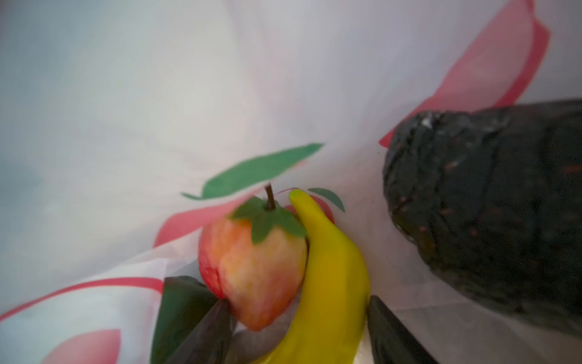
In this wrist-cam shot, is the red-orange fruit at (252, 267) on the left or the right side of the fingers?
Left.

